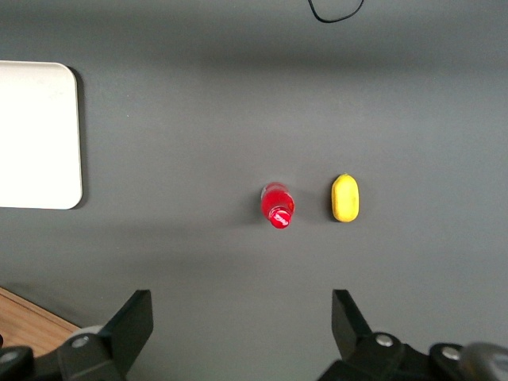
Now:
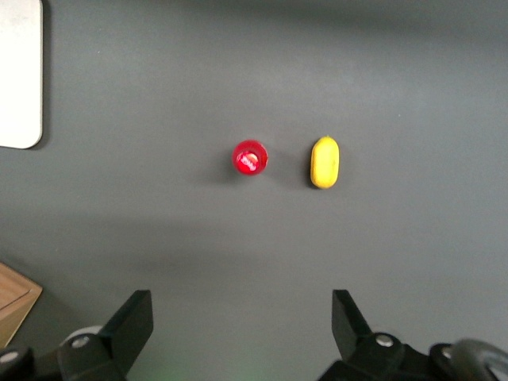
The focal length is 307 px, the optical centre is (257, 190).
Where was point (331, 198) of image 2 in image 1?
[353, 229]
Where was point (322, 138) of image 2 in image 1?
[341, 176]
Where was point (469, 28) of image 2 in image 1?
[470, 60]
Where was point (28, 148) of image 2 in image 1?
[71, 208]
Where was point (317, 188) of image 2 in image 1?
[340, 222]
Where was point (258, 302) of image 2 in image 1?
[292, 332]
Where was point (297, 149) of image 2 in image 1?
[317, 187]
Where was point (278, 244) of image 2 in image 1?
[306, 275]
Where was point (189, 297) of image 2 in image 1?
[227, 332]
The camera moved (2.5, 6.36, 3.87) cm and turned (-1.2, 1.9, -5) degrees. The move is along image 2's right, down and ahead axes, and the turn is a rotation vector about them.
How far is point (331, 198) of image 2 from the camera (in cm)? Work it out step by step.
Same point in image 1: (353, 229)
Lens distortion: small
With the camera's turn undone = (353, 229) rotated by (1.2, -1.9, 5) degrees = (338, 230)
Parallax in y = 230 − 198 = 32 px
Pixels from centre = 230 − 190 = 40 px
Depth = (focal length × move down − pixels from centre × move ahead) ÷ parallax = (307 × 6.36 − 40 × 3.87) ÷ 32 = (1952.52 − 154.8) ÷ 32 = 1797.72 ÷ 32 = 56.2 cm
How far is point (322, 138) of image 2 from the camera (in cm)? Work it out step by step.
Same point in image 1: (341, 176)
Lens distortion: small
With the camera's turn undone = (341, 176) rotated by (1.2, -1.9, 5) degrees = (331, 177)
Parallax in y = 177 − 138 = 39 px
Pixels from centre = 177 − 190 = -13 px
Depth = (focal length × move down − pixels from centre × move ahead) ÷ parallax = (307 × 6.36 − (-13) × 3.87) ÷ 39 = (1952.52 − (-50.31)) ÷ 39 = 2002.83 ÷ 39 = 51.4 cm
